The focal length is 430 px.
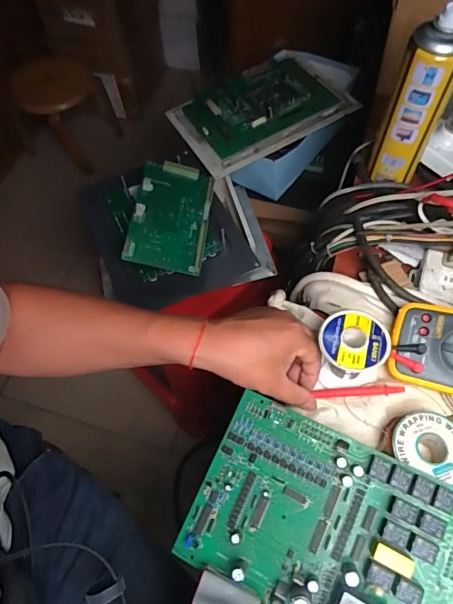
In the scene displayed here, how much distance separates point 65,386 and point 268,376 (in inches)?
34.25

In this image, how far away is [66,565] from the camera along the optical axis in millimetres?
469

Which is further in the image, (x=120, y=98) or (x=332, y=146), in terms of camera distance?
(x=120, y=98)

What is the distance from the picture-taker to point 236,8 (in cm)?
147.1

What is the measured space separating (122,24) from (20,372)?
1324 mm

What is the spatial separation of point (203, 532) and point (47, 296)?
0.847ft

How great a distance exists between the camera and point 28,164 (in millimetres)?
1505

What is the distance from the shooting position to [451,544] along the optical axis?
0.351m

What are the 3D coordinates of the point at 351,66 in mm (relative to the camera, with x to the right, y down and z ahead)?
(248, -468, 855)

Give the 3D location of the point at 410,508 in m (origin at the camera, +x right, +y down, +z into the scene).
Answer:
(0.150, 0.168, 0.351)

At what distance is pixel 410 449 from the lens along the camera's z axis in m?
0.389

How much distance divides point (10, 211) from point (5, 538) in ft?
4.197

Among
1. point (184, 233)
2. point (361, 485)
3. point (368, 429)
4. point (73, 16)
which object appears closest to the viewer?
point (361, 485)

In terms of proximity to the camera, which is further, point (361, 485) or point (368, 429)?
point (368, 429)

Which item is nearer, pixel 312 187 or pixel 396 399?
pixel 396 399

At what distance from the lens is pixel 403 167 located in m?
0.569

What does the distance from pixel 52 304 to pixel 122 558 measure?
0.306 meters

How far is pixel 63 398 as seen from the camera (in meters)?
1.118

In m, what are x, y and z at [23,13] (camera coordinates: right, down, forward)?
(-0.606, -0.861, 1.285)

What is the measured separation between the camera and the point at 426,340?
1.419ft

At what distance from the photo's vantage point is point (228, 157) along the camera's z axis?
2.472 ft

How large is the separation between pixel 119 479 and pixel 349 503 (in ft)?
2.660

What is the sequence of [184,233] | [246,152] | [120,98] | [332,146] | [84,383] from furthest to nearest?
[120,98], [84,383], [332,146], [246,152], [184,233]
